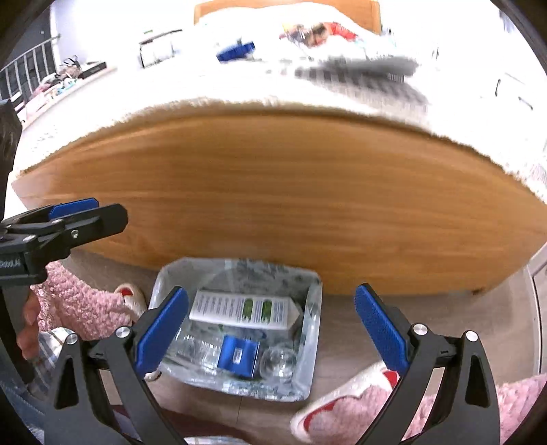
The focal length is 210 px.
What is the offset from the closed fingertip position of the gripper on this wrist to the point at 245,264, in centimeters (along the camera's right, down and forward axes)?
(-4.4, 2.3, 20.2)

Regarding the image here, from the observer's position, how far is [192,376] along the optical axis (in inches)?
9.13

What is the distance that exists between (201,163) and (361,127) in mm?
148

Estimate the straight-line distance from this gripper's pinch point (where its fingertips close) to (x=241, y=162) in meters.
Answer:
0.12

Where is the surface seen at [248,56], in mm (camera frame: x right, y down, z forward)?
(-32, -222, 208)

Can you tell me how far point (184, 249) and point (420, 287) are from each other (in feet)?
1.55

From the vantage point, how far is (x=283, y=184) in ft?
0.65

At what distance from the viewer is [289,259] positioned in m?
0.31

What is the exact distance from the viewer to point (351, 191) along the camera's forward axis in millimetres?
192

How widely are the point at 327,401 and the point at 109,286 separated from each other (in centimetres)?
69.2

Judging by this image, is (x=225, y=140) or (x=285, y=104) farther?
(x=225, y=140)

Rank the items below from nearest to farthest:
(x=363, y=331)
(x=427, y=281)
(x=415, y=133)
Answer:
1. (x=415, y=133)
2. (x=427, y=281)
3. (x=363, y=331)

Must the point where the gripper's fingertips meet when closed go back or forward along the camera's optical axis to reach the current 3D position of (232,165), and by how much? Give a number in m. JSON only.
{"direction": "forward", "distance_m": 0.061}

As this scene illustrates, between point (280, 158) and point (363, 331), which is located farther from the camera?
point (363, 331)

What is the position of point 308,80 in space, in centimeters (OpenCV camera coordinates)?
(3.0, -12.2, 14.3)

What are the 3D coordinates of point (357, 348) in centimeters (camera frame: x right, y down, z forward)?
(19.6, 27.9, 40.0)

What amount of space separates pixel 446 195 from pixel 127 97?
388 mm

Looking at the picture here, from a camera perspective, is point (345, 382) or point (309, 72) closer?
point (309, 72)

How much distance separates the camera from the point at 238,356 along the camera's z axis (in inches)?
11.10

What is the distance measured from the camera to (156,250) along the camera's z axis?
0.36m

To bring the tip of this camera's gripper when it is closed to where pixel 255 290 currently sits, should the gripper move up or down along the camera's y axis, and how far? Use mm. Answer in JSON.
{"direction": "down", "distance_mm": 87}

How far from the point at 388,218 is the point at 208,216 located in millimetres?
215

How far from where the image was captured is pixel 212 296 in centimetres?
40.7

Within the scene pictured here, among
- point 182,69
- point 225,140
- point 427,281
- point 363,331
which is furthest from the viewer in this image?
point 363,331

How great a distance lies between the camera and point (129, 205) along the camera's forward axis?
0.26 metres

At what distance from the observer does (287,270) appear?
1.034ft

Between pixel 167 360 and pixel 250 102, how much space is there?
379mm
